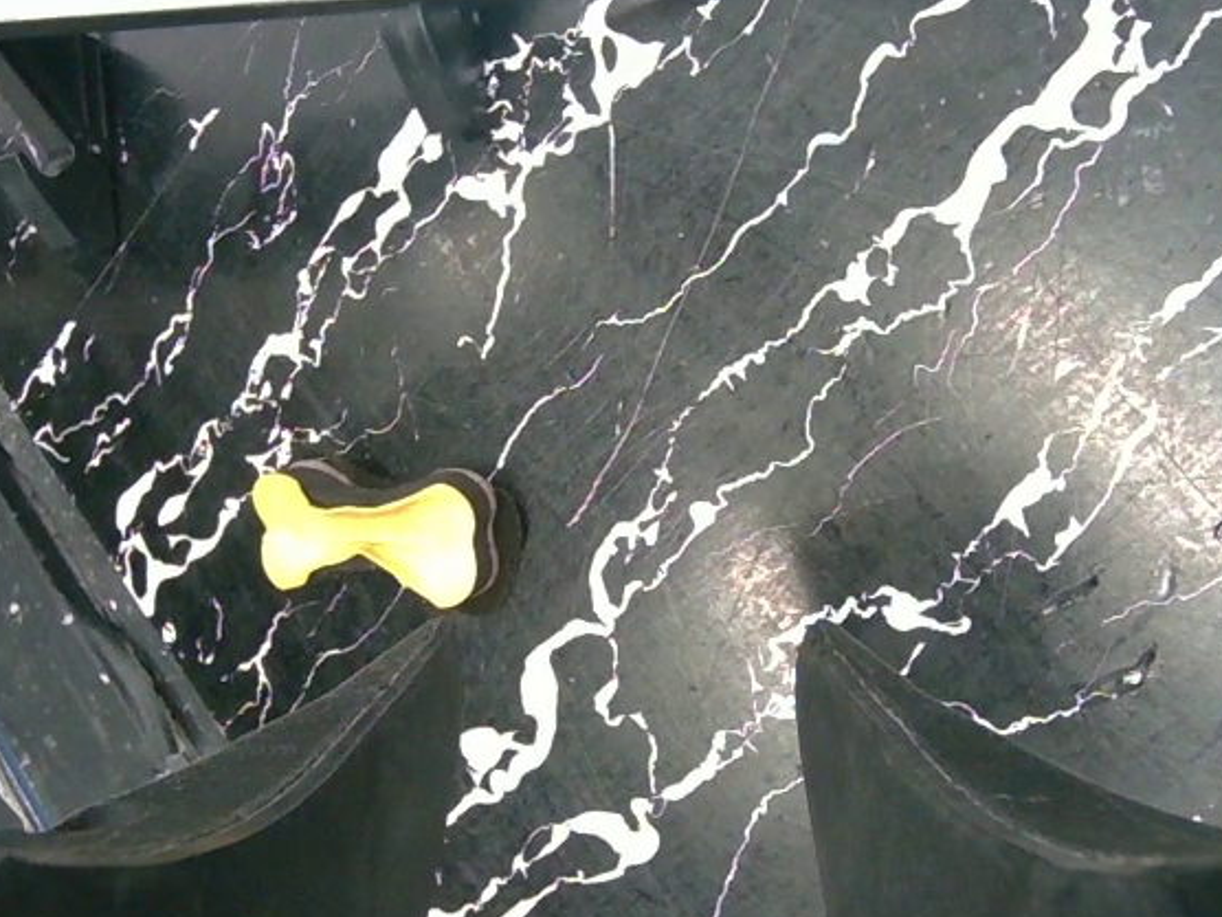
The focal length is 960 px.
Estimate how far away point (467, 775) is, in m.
0.281
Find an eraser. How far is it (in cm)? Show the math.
Location: (365, 533)
Opposite edges: (262, 528), (521, 543)
Span in the image = √((521 − 262)² + (543 − 528)²) = 259 px
Physical span ≈ 7.6 cm
Depth = focal length × physical span / span in the image = 960 × 7.6 / 259 = 28.2 cm
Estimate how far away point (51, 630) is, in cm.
35.1
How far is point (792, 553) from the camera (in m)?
0.242
